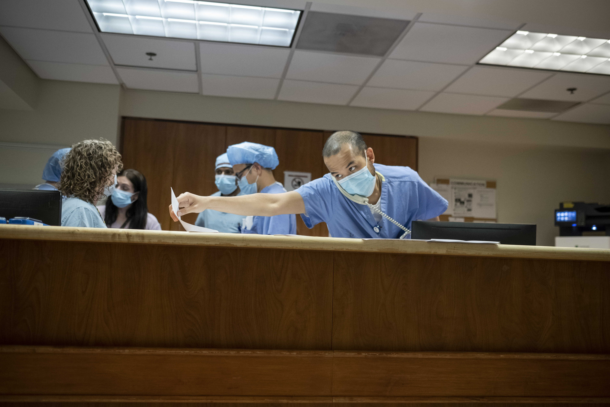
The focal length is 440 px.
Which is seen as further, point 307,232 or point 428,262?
point 307,232

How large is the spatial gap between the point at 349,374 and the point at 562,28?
9.81 feet

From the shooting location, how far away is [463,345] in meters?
1.45

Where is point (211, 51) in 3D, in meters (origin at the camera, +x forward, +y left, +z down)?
(3.60, 0.77, -1.25)

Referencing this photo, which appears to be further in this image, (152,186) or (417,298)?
(152,186)

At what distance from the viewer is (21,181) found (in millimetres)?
4211

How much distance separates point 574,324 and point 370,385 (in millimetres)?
773

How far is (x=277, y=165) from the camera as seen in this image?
387 centimetres

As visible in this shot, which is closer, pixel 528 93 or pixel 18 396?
pixel 18 396

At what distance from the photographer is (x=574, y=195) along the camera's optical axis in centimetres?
566

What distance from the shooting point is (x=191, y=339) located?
1.33 m

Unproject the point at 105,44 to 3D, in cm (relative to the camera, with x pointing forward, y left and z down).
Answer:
(350, 160, -128)

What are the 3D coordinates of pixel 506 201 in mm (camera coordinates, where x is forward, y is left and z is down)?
(5547, -2560, -23)

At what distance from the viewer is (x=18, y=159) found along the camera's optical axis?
4.20 m

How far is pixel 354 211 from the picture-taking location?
6.78 feet

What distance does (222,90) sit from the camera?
444cm

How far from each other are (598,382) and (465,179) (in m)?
4.26

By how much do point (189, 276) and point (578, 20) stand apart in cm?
312

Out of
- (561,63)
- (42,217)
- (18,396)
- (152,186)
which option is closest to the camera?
(18,396)

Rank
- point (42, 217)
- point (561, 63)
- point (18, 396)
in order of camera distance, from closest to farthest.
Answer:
1. point (18, 396)
2. point (42, 217)
3. point (561, 63)

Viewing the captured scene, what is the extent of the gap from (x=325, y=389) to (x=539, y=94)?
4.09m

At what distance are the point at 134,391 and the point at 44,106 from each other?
12.9 ft

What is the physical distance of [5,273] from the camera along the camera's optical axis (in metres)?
1.28
